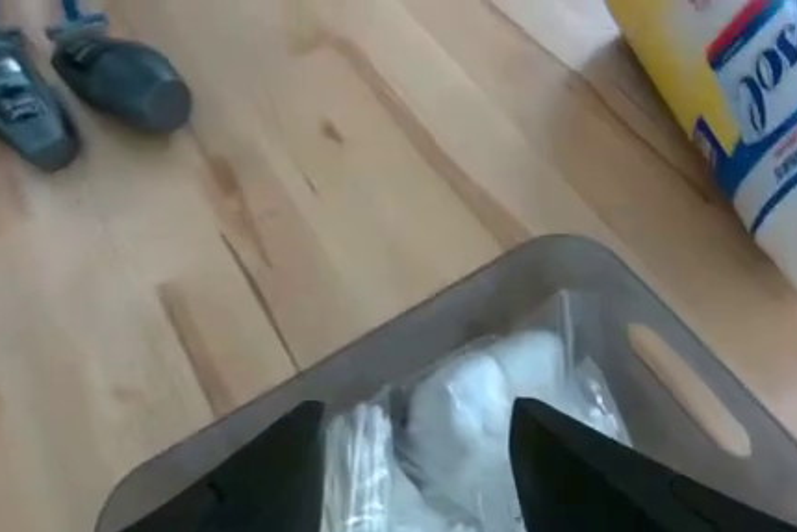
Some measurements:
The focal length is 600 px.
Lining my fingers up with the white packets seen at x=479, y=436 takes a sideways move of 1.1in right.
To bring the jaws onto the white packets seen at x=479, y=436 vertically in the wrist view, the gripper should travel 2.3in down.
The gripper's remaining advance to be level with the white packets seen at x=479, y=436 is 3.8in.
